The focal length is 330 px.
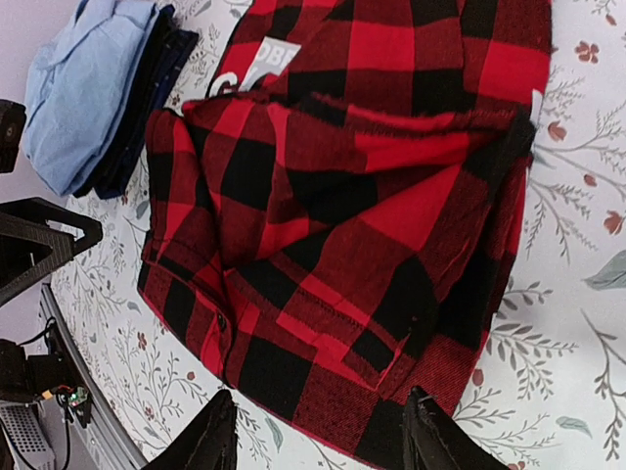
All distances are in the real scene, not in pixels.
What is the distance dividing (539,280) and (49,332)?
662 mm

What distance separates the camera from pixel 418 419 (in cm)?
7.7

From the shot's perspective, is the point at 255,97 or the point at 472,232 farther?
the point at 255,97

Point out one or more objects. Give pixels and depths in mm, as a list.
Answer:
- light blue collared shirt (83,88): 277 mm
- dark navy garment (147,98): 311 mm

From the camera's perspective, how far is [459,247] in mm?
107

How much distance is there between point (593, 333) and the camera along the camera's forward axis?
11.8cm

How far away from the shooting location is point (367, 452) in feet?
0.470

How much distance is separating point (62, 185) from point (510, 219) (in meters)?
0.379

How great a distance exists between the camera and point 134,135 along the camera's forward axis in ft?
1.059

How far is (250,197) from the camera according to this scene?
0.193m

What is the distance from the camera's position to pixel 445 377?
128 millimetres

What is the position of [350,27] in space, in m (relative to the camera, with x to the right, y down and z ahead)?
(0.022, -0.128, 0.181)

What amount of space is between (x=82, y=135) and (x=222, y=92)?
0.176 meters

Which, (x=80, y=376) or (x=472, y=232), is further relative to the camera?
(x=80, y=376)

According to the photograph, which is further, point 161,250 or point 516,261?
point 161,250

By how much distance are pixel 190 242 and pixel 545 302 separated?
19.9 cm

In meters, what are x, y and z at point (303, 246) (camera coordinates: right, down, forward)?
(-0.006, 0.006, 0.166)

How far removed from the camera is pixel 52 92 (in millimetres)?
280
